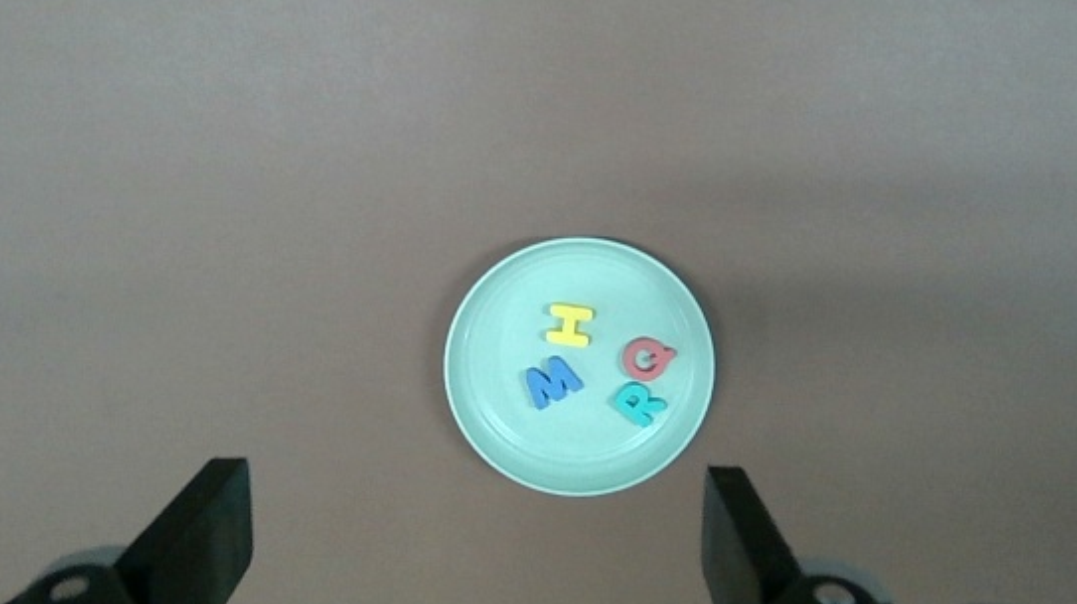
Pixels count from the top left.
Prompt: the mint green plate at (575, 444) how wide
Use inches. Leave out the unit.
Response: 7.8

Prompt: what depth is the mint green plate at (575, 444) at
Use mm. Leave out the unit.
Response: 596

